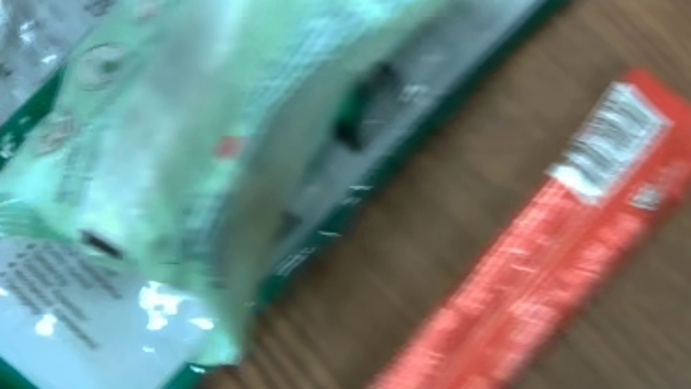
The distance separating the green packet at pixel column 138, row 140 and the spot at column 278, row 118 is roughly 2.9 centimetres.
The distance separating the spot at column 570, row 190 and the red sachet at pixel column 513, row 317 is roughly 3.7 centimetres.
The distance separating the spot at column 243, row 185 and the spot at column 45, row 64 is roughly 7.9 centimetres.
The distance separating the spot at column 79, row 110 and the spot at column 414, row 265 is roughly 9.4 centimetres.
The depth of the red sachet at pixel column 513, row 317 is 16.0 centimetres.
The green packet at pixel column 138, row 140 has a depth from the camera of 12.7 centimetres.
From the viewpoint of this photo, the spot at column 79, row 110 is 13.6 centimetres away.
